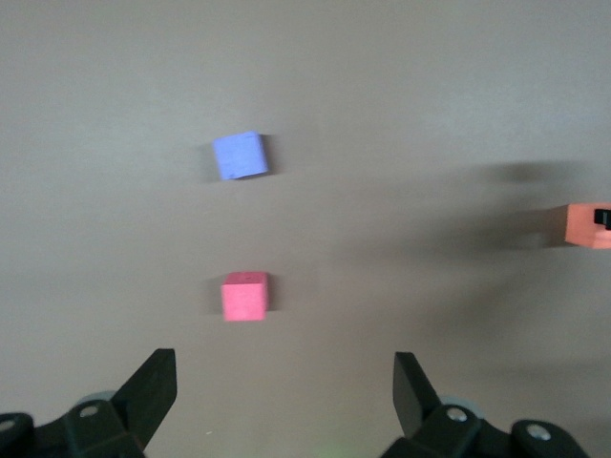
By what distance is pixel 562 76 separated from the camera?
1.849ft

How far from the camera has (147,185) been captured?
583 mm

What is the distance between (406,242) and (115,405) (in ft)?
1.784

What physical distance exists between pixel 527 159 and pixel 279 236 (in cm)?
41.6

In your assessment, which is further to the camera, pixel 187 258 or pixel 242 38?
pixel 187 258

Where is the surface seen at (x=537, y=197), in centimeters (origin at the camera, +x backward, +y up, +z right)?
(-59.9, 5.9, 37.3)

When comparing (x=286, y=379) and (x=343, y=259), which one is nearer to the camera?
(x=343, y=259)

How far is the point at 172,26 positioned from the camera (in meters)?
0.539

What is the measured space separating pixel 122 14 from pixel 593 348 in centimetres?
94.8

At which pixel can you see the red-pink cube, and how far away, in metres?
(245, 297), 0.562 metres

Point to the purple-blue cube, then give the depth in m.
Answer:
(240, 155), 0.521 m

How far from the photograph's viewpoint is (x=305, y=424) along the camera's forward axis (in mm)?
673

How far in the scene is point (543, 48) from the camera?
0.555 m

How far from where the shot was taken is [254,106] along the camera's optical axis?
56.4 centimetres

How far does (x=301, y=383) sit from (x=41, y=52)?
66.7 centimetres

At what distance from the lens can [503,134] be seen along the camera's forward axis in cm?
57.9

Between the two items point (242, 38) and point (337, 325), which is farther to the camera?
point (337, 325)

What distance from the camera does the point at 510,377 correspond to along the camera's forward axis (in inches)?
26.04

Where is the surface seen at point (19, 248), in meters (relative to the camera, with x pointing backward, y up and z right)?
(-0.599, -0.025, -0.472)

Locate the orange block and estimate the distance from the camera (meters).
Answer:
(584,225), 0.570 meters
